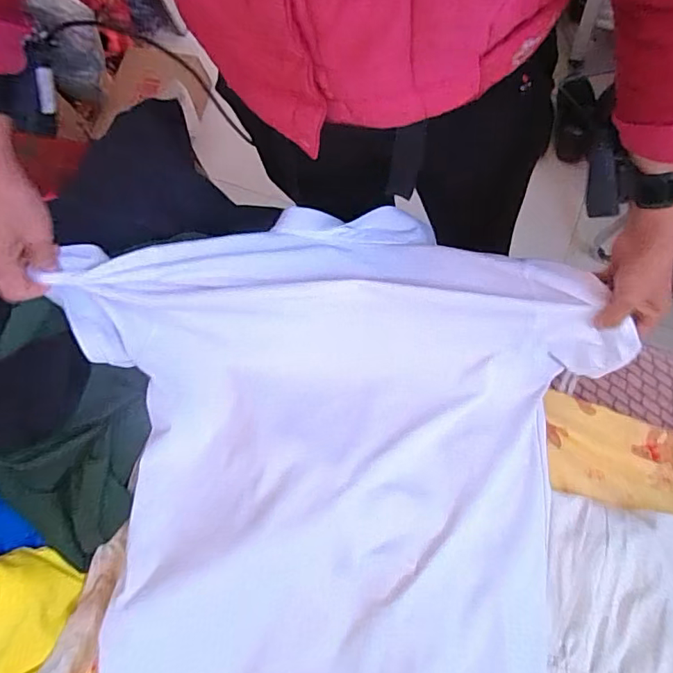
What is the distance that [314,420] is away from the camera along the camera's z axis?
0.595 metres

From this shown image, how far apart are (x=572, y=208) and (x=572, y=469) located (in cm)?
88.8

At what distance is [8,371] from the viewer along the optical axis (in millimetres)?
612

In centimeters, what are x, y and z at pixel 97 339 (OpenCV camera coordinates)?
(-26.6, 0.1, 61.4)

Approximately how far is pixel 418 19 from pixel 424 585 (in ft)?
1.756

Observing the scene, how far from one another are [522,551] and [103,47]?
1.646 metres

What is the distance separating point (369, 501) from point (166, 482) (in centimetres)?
24.0

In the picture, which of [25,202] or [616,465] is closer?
[25,202]

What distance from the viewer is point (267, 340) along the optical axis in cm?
60.8

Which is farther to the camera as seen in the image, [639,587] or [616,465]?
[616,465]

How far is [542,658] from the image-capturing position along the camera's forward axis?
53.0 cm

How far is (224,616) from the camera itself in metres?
0.588

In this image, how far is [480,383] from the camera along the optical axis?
1.974 ft

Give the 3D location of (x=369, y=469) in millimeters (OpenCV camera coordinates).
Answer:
(43, 153, 579)

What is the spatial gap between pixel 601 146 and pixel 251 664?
67.5 cm

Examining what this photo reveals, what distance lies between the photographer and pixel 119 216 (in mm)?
683

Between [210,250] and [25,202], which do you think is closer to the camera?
[25,202]

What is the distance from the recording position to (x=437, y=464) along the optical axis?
58.0cm

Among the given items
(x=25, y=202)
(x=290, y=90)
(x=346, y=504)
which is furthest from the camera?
(x=346, y=504)

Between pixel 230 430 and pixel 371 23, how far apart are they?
1.544 feet

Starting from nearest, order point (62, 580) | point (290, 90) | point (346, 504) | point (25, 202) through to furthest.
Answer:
point (290, 90) < point (25, 202) < point (346, 504) < point (62, 580)

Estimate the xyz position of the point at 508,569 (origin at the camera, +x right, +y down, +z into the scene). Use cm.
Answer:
(19.6, 26.1, 54.5)

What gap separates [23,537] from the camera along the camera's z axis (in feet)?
2.077
